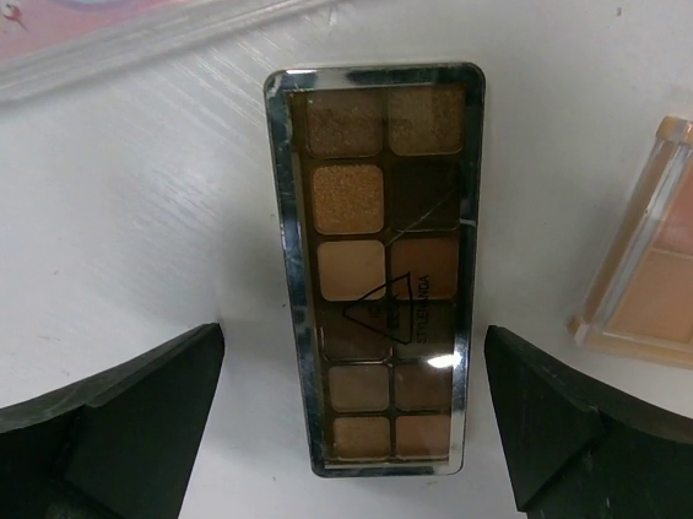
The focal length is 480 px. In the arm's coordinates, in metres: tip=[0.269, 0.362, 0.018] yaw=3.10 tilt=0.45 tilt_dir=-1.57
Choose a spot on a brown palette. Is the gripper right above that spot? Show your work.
Brown palette: at (377, 228)
Going straight down, the gripper lands at: (351, 336)
Offset right in the image ≈ 0.007 m
Offset up in the image ≈ 0.036 m
Image right, in the arm's axes = (cos(yaw), sin(yaw)) = (cos(3.10), sin(3.10)) = (-0.999, 0.042)
Image up, in the arm's axes = (-sin(yaw), cos(yaw)) = (-0.042, -0.999)
Move = offset right * image right + offset up * image up = 0.007 * (-0.999, 0.042) + 0.036 * (-0.042, -0.999) = (-0.009, -0.036) m
Target = tip + move = (0.269, 0.362) + (-0.009, -0.036) = (0.260, 0.326) m
Length of the move = sqrt((-0.009)^2 + (-0.036)^2) = 0.037 m
Lined up (within 0.02 m)? 0.037 >= 0.02, so no
